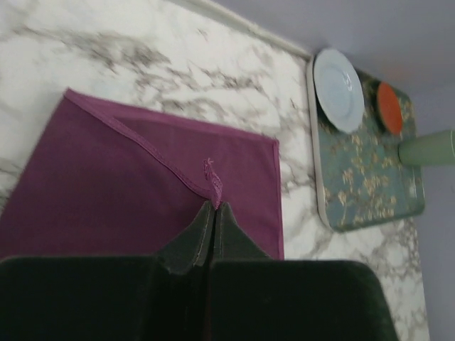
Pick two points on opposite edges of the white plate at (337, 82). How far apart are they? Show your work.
Physical size ≈ 14.7 cm
Edge pixels: (325, 49), (352, 131)
Apparent size = √((352 - 325)² + (131 - 49)²) = 86 px
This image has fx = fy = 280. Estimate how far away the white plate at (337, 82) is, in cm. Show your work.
Depth = focal length × physical size / apparent size = 280 × 14.7 / 86 = 47.9 cm
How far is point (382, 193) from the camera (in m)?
0.578
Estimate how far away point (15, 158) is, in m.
0.211
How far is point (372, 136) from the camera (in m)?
0.575
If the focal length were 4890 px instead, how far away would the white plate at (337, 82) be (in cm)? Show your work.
Depth = focal length × physical size / apparent size = 4890 × 14.7 / 86 = 835.8 cm
